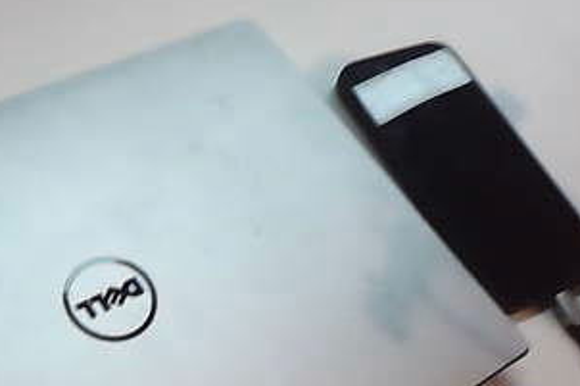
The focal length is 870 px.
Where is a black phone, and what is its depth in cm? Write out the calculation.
Location: (444, 141)
Endpoints: (379, 55), (559, 292)
Size in the image = sqrt((559 - 379)^2 + (292 - 55)^2) = 298 px
Actual size: about 16.2 cm
Distance = focal length * actual size / size in the image = 870 * 16.2 / 298 = 47.3 cm
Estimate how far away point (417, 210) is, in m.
0.438
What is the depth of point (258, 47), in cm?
46.7
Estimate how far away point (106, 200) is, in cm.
39.4
